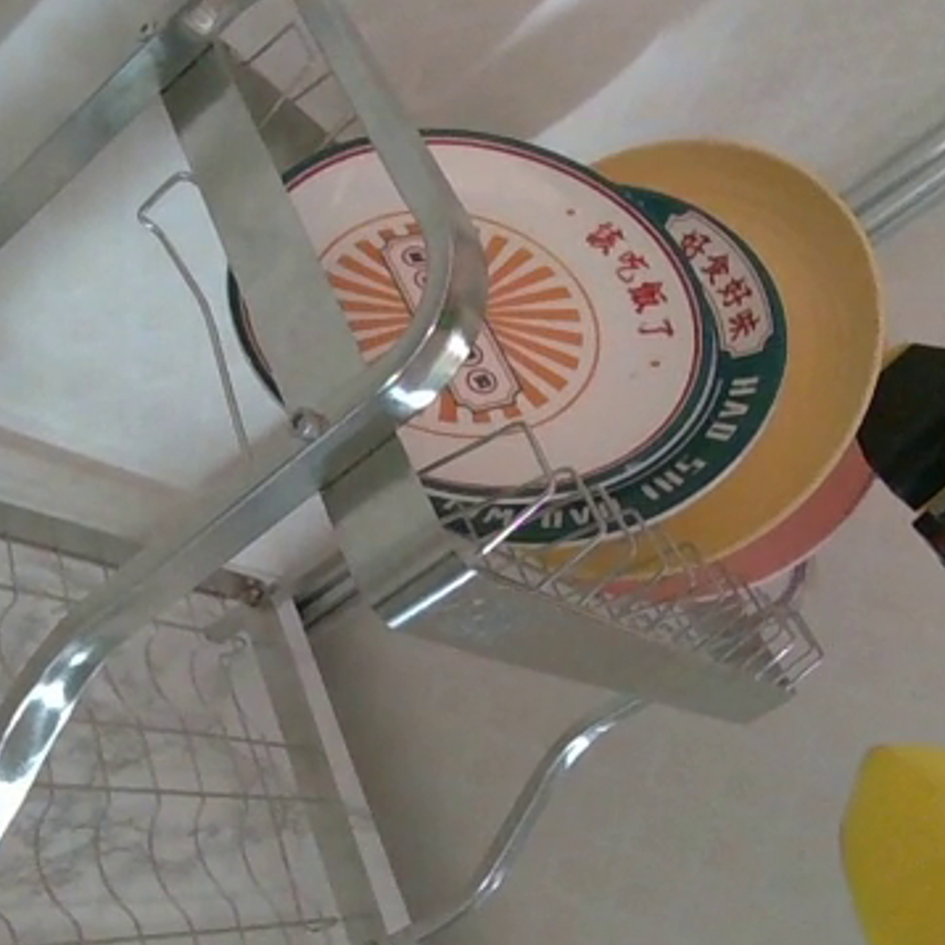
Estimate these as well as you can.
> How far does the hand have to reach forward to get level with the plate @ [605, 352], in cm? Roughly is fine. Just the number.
29
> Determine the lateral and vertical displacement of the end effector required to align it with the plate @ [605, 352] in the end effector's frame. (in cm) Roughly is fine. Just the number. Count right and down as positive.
8, 8
